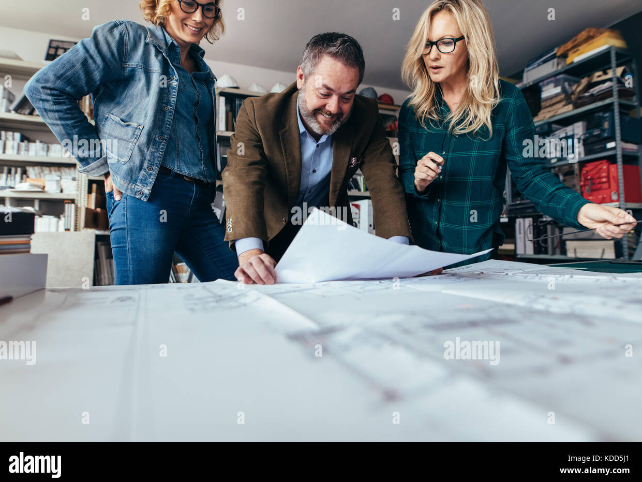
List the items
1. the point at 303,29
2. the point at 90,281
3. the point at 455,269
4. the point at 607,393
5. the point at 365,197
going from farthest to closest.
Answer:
the point at 365,197 → the point at 303,29 → the point at 90,281 → the point at 455,269 → the point at 607,393

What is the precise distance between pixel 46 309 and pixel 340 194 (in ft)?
2.68

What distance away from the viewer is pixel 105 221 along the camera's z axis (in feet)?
10.1

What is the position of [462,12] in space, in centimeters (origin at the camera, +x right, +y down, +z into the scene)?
(40, -64, 106)

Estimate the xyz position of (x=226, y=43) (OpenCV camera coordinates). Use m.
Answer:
(-0.89, -1.85, 3.52)

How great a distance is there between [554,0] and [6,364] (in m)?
3.86

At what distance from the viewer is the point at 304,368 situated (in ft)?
0.86

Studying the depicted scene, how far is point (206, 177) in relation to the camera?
43.1 inches

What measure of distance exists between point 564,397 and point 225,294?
457 millimetres

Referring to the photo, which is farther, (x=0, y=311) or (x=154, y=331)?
(x=0, y=311)

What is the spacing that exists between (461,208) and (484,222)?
76 mm

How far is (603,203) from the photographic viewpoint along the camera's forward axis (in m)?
3.10

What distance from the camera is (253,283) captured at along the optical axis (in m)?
0.70

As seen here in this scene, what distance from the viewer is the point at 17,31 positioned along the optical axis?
3216 mm

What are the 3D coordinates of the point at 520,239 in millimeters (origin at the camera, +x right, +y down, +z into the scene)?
(1976, -16, 3752)

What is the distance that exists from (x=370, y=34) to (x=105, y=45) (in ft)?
9.85

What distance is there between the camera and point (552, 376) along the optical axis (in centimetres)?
25

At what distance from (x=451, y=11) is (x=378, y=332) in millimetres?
1076

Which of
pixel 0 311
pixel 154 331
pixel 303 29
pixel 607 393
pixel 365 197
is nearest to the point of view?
pixel 607 393

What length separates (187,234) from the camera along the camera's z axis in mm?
1094

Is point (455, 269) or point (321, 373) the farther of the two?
point (455, 269)

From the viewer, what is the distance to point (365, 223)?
3481mm

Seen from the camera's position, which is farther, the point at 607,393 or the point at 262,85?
the point at 262,85
